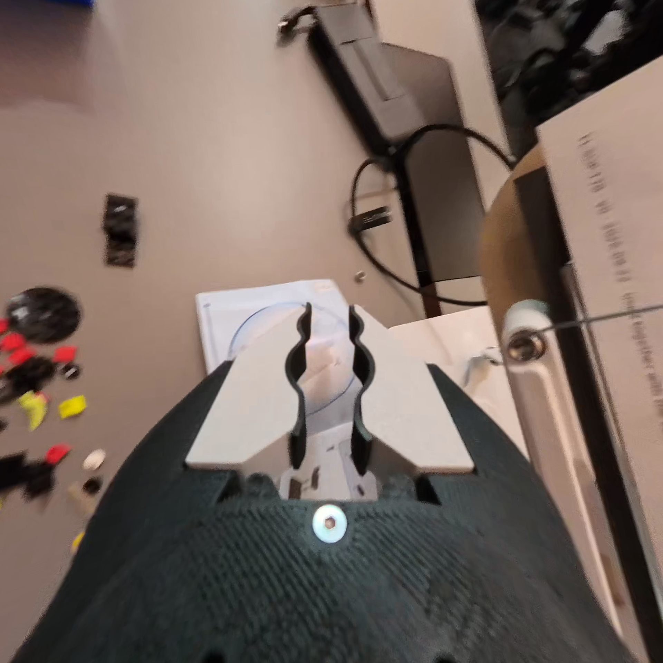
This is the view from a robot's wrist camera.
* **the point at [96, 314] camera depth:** 17 cm
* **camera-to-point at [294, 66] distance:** 25 cm
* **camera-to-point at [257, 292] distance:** 20 cm
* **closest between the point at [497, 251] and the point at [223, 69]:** the point at [497, 251]
